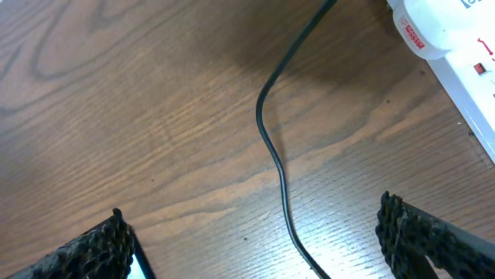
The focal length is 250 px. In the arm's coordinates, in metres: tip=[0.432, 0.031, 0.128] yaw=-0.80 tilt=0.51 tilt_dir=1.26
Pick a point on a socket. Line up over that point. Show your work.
Socket: pixel (457, 46)
Where the gripper would land: (284, 180)
Offset right in the picture ≈ 0.108 m
Offset up in the picture ≈ 0.091 m
Picture right, in the arm's axes = (cos(yaw), sin(yaw)) = (cos(-0.80), sin(-0.80)) = (0.697, -0.717)
Picture up, in the arm's axes = (-sin(yaw), cos(yaw)) = (0.717, 0.697)
Move = offset right · picture right + offset up · picture up = 0.108 · (0.697, -0.717) + 0.091 · (0.717, 0.697) = (0.141, -0.014) m
New position = tip + move = (0.432, 0.031) + (0.141, -0.014) = (0.573, 0.017) m
Distance to move = √(0.141² + (-0.014)²) = 0.142 m
Already lined up (within 0.02 m)? 0.142 ≥ 0.02, so no
